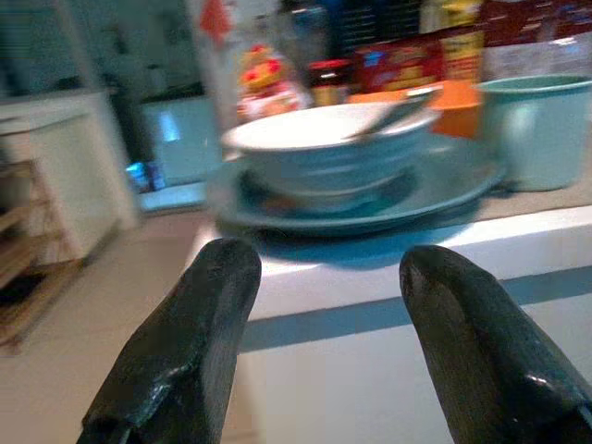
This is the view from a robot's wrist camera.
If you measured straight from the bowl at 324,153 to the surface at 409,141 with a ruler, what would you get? The Euclidean distance from the bowl at 324,153 to the surface at 409,141 measures 2 in.
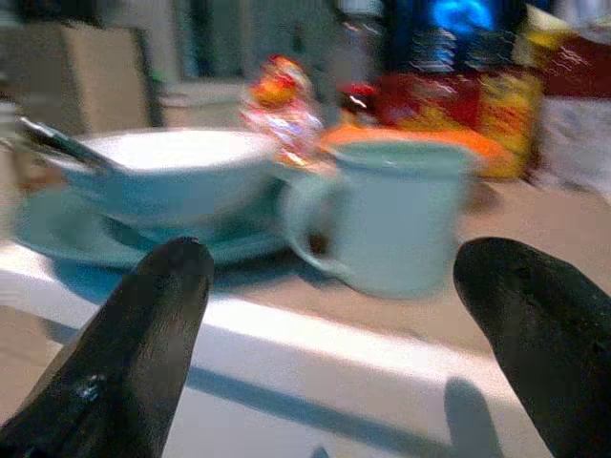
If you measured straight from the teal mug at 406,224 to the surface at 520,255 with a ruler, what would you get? The Euclidean distance from the teal mug at 406,224 to the surface at 520,255 measures 5 in.
